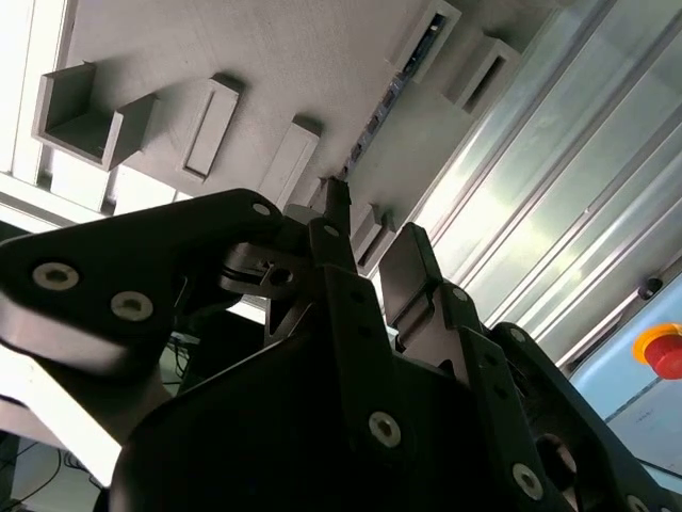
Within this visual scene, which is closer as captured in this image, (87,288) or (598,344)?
(87,288)

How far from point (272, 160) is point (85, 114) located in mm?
106

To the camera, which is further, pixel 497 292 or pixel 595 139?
pixel 497 292

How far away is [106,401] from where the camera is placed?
6.5cm

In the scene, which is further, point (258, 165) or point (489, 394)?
point (258, 165)

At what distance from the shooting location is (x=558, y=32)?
0.218 m

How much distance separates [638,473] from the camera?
8.8cm

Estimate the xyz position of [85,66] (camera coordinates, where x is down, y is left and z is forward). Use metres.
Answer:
(-0.097, 0.132, 0.217)

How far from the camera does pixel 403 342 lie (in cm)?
12.9

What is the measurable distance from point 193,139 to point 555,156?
21.1 centimetres

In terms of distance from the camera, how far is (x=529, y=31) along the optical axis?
8.48 inches

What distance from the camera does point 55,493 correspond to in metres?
1.627

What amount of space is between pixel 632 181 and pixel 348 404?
274 mm

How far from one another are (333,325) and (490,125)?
20.4cm

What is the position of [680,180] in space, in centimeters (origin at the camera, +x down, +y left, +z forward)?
(-4.5, -21.3, 26.1)

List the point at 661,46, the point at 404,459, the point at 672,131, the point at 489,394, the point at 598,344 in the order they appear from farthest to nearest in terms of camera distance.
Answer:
1. the point at 598,344
2. the point at 672,131
3. the point at 661,46
4. the point at 489,394
5. the point at 404,459

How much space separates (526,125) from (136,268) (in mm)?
234

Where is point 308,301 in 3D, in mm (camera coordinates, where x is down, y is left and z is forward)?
(12, 7, 101)

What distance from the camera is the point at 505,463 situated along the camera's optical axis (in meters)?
0.070

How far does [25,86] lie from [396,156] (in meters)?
0.213

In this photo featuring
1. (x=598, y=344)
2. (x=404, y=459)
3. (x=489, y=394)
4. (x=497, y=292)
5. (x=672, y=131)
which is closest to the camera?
(x=404, y=459)

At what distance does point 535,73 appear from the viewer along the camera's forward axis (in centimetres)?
22.8

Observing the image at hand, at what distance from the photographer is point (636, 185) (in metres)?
0.262
